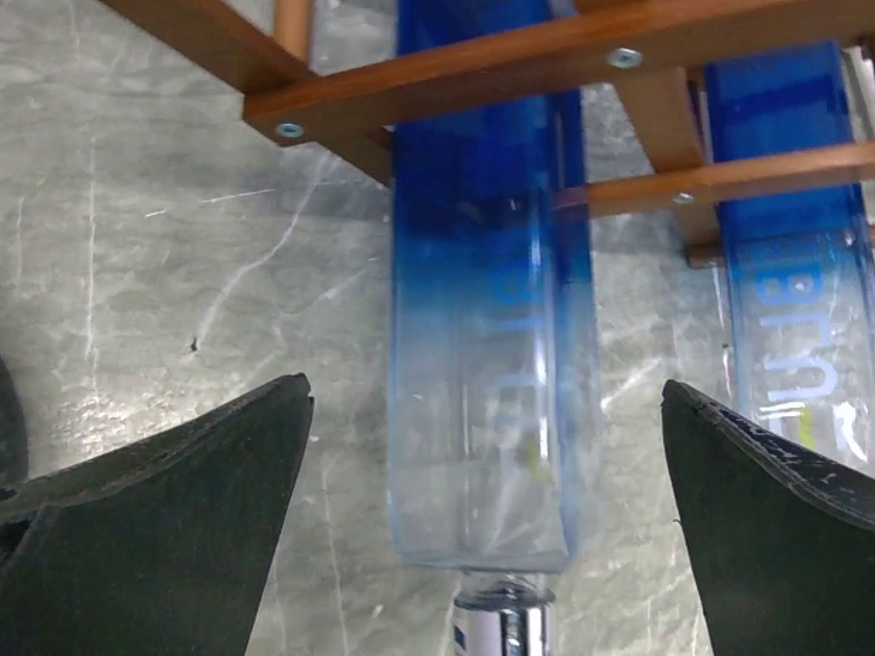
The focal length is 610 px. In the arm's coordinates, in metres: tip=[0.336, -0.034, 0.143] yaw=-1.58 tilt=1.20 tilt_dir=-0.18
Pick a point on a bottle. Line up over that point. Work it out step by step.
Bottle: at (496, 415)
Going straight down, the gripper lands at: (423, 416)
Error right in the picture ≈ 0.019 m
Error up in the picture ≈ 0.000 m
Picture right, in the arm's axes = (cos(yaw), sin(yaw)) = (cos(-1.58), sin(-1.58)) = (-0.009, -1.000)
Picture up, in the arm's axes = (-sin(yaw), cos(yaw)) = (1.000, -0.009)
Move = error right · picture right + error up · picture up = 0.019 · (-0.009, -1.000) + 0.000 · (1.000, -0.009) = (0.000, -0.019) m
Target = tip + move = (0.336, -0.034) + (0.000, -0.019) = (0.336, -0.053) m
Distance to move = √(0.000² + (-0.019)²) = 0.019 m
Lined up to begin with (within 0.02 m)? 0.019 < 0.02, so yes
